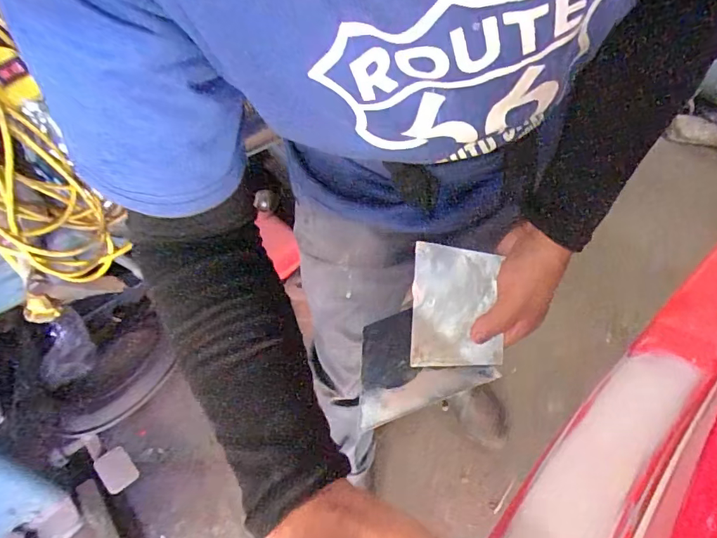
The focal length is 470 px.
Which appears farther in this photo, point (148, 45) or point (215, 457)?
point (215, 457)

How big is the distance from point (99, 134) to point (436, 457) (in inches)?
39.09

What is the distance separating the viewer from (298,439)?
0.271m

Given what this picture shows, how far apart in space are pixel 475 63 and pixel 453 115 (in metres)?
0.045

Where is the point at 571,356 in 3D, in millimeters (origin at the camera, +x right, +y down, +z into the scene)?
(553, 227, 1182)

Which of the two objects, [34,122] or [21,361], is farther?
[21,361]

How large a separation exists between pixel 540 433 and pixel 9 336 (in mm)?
1206

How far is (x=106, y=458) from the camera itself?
102.9cm

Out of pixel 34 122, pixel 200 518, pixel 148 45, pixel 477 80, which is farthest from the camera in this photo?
pixel 200 518

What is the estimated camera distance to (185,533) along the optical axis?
101.0 cm

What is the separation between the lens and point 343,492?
0.800 feet

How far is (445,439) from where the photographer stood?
1081 millimetres

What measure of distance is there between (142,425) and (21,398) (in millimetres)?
249

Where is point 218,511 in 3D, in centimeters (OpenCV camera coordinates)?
(-29.6, 52.0, 103.7)

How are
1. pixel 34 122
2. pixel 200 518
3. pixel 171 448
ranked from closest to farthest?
pixel 34 122 → pixel 200 518 → pixel 171 448

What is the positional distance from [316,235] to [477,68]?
1.255 feet

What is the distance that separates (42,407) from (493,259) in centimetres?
106.5

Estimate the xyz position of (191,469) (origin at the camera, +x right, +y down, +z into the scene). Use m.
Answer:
(-0.378, 0.459, 1.116)

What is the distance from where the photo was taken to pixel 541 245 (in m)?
0.404

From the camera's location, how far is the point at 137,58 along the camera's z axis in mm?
239

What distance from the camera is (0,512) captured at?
3.024 feet

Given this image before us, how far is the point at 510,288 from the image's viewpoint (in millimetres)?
412
